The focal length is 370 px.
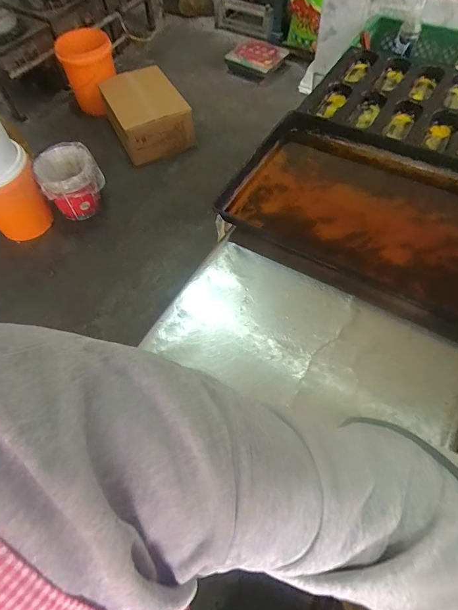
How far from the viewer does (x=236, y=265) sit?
2.566 feet

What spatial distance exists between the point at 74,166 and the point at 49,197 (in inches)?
7.21

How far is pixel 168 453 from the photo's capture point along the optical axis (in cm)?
17.1

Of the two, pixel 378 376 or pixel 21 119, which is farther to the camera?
pixel 21 119

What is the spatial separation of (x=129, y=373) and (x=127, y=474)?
0.05m

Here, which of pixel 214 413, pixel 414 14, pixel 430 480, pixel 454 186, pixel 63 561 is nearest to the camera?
pixel 63 561

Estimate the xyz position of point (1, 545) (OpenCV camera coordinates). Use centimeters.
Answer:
(-8.5, 9.0, 13.4)

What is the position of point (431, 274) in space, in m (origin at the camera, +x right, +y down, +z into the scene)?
(0.406, -0.061, 0.756)

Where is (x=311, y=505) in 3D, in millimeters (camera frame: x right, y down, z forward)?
(45, 110, 202)

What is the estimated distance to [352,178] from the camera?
938 mm

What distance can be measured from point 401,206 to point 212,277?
0.47m

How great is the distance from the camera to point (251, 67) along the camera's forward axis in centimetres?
251.7

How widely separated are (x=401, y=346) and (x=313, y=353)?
0.534 feet

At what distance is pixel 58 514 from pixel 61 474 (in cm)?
2.4

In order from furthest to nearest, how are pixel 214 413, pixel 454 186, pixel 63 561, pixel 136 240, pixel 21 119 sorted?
1. pixel 21 119
2. pixel 136 240
3. pixel 454 186
4. pixel 214 413
5. pixel 63 561

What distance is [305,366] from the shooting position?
2.212ft

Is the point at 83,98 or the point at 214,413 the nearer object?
the point at 214,413

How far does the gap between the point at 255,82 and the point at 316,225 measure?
215.6 cm

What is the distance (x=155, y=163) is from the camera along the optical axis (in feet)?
6.71

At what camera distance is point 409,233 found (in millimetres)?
815

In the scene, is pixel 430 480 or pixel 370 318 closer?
pixel 430 480

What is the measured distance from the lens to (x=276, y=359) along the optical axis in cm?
67.9

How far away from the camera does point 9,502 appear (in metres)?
0.13
